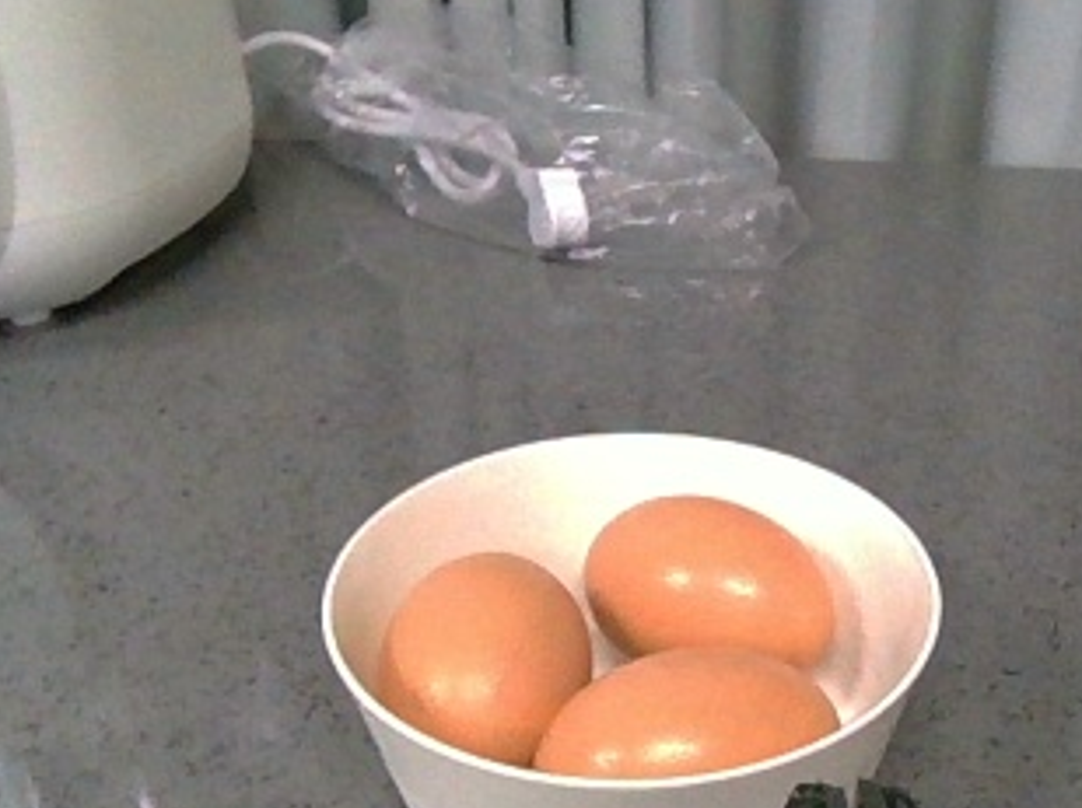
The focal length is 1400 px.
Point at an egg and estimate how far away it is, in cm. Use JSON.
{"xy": [681, 708], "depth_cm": 24.4}
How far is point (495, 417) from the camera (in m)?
0.434
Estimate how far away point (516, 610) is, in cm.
27.1
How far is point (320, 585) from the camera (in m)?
0.352
